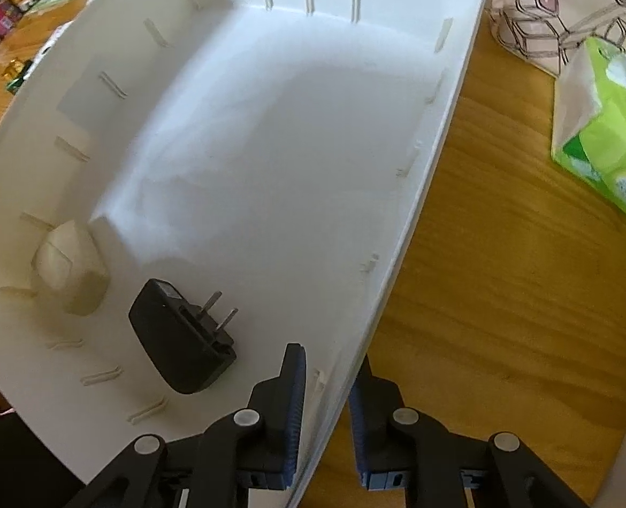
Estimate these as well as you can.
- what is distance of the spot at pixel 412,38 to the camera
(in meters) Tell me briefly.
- The estimated depth of the spot at pixel 412,38 from the camera is 0.198 m.
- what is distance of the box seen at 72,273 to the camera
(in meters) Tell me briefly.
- The estimated depth of the box seen at 72,273 from the camera is 0.162 m.
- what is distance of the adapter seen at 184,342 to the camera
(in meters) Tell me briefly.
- The estimated depth of the adapter seen at 184,342 from the camera is 0.147 m.
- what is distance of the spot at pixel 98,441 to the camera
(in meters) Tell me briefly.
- The estimated depth of the spot at pixel 98,441 from the camera is 0.108 m.
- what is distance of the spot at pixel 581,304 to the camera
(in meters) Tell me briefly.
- The estimated depth of the spot at pixel 581,304 from the camera is 0.157 m.
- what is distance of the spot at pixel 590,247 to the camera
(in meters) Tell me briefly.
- The estimated depth of the spot at pixel 590,247 from the camera is 0.163 m.
